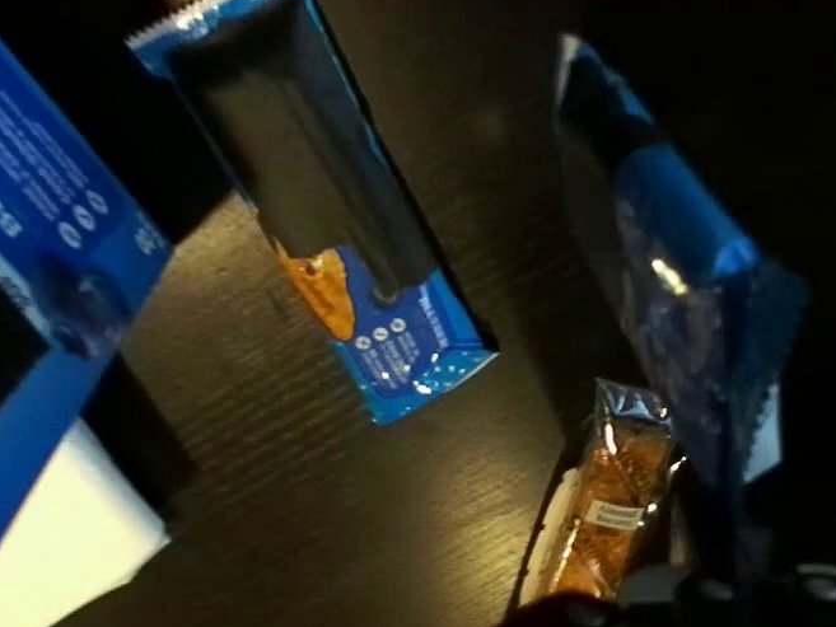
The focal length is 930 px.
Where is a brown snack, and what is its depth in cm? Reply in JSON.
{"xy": [313, 272], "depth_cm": 28.7}
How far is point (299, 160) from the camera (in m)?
0.272
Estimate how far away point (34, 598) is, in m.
0.316
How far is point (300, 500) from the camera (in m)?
0.352
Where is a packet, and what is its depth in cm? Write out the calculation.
Position in the image: (602, 510)
Edge pixels: (560, 487), (652, 524)
Size in the image = √((652 - 560)² + (524 - 487)²) = 99 px
Actual size ≈ 3.8 cm
Depth = focal length · actual size / size in the image = 930 · 3.8 / 99 = 35.7 cm
